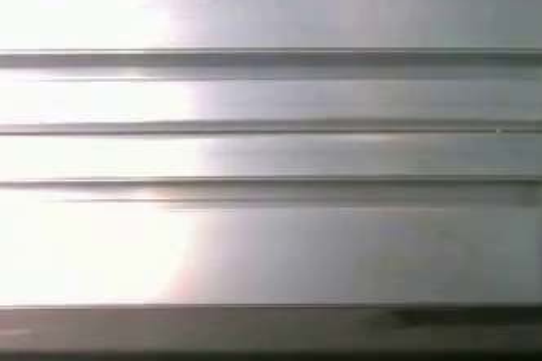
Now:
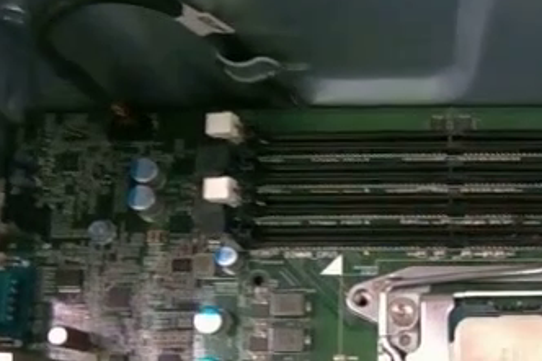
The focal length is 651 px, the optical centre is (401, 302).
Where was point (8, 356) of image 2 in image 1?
out of view
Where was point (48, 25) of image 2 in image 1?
out of view
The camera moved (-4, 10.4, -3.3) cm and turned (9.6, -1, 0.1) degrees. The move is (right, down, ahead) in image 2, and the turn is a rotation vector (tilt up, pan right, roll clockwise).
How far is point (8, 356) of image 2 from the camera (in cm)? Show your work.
Same point in image 1: out of view, so can't triangulate
Estimated depth ≈ 16.7 cm
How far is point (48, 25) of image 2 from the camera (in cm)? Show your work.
Same point in image 1: out of view, so can't triangulate
Estimated depth ≈ 15.5 cm
